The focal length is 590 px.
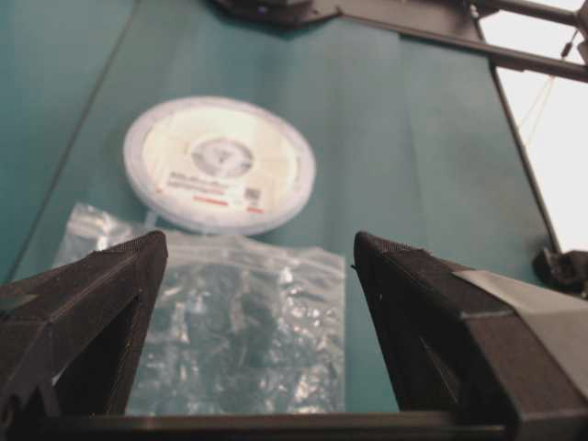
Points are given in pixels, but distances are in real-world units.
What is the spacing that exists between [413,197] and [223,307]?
21.6 cm

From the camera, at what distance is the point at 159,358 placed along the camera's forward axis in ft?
1.241

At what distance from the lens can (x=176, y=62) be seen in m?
0.598

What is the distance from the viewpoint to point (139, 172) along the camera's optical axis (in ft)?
1.553

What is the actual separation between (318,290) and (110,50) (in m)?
0.336

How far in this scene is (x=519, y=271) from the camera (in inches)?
19.60

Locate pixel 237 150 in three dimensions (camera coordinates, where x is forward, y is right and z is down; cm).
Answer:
(51.7, -4.1, -5.9)

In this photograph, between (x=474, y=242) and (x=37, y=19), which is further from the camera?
(x=37, y=19)

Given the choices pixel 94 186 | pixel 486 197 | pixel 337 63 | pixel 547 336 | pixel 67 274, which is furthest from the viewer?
pixel 337 63

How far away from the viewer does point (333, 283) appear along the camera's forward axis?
446 millimetres

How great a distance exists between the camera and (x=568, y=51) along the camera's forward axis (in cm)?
78.0

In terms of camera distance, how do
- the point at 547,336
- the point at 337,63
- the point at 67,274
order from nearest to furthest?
the point at 547,336
the point at 67,274
the point at 337,63

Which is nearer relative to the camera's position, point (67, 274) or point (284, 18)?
point (67, 274)

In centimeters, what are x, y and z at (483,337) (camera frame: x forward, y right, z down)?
(8.5, 2.9, 1.8)

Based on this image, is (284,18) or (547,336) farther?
(284,18)

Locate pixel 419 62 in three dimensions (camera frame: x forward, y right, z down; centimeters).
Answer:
(69.3, 16.1, -18.4)

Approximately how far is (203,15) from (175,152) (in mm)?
246

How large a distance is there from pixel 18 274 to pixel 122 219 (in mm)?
85

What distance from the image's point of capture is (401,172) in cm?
55.3

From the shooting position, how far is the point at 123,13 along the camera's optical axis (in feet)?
2.099

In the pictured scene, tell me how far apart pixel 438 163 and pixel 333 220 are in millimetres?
147

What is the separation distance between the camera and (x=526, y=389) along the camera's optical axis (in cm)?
7.5

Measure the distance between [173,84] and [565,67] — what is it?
0.504m
